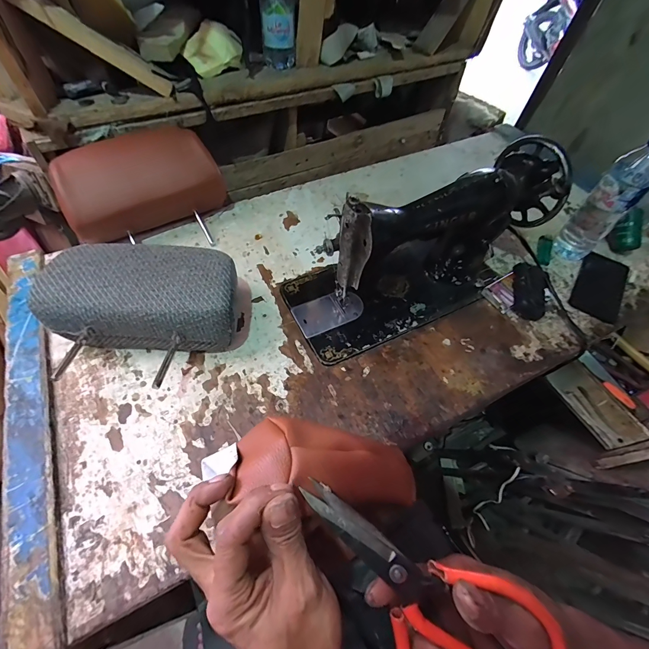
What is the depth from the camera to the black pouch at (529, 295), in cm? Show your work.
Opposite edges: (529, 264), (528, 320)
Physical size across the line of sight ≈ 9.7 cm
Apparent size = √((529 − 528)² + (320 − 264)²) = 56 px
Focal length ≈ 330 px
Depth = focal length × physical size ÷ apparent size = 330 × 9.7 ÷ 56 = 57.2 cm
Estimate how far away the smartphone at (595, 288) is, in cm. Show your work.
Opposite edges: (611, 259), (590, 316)
Physical size across the line of sight ≈ 11.3 cm
Apparent size = √((611 − 590)² + (316 − 259)²) = 61 px
Depth = focal length × physical size ÷ apparent size = 330 × 11.3 ÷ 61 = 61.1 cm
